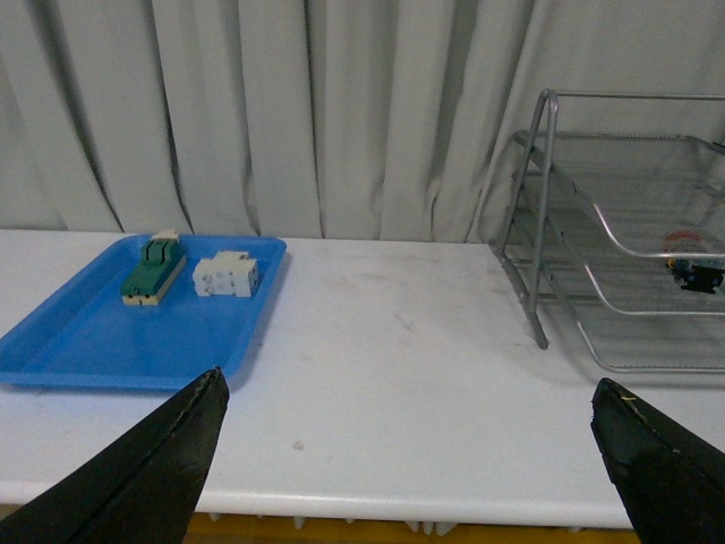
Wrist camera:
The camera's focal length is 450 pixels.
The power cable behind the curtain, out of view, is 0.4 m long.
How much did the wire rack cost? I can't tell the rack's price from a photo.
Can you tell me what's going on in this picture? A white table in front of a pale curtain holds a blue tray with a green-and-cream object and a white object on it, plus a tiered metal wire rack on the right, with two dark gripper fingers in the foreground.
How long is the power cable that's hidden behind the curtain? The power cable is 0.4 m long.
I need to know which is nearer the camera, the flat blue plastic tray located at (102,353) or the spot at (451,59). flat blue plastic tray located at (102,353)
